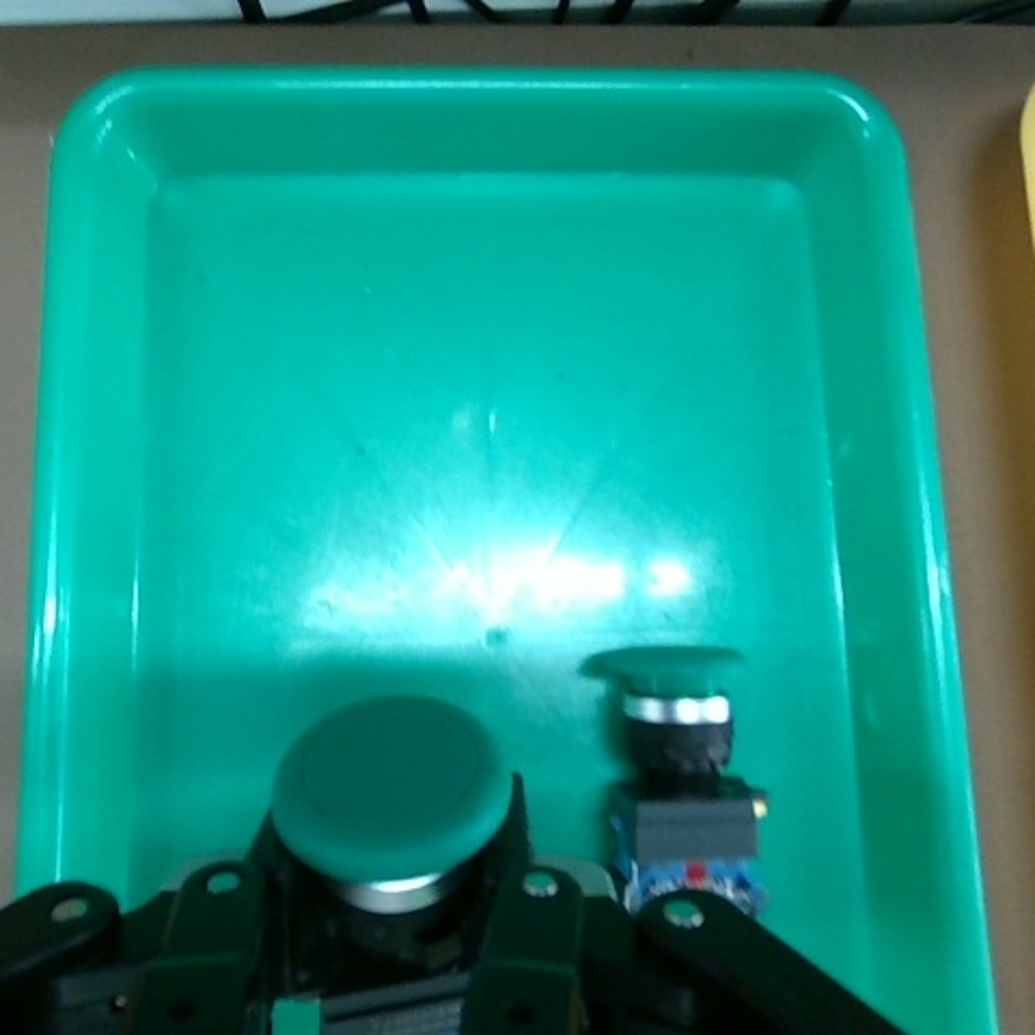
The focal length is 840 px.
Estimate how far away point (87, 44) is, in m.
0.27
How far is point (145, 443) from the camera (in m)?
0.25
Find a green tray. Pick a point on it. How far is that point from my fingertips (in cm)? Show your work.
Where the fingertips would meet: at (407, 824), depth ≈ 16.4 cm
Green tray: at (460, 382), depth ≈ 25.9 cm
Forward = object depth - fingertip depth = 25.9 - 16.4 = 9.5 cm
Right of the fingertips ≈ 1.0 cm
Down from the fingertips ≈ -10.2 cm
Distance = √(forward² + right² + down²) = √(9.5² + 1.0² + (-10.2)²) = 14.0 cm
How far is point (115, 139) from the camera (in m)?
0.24
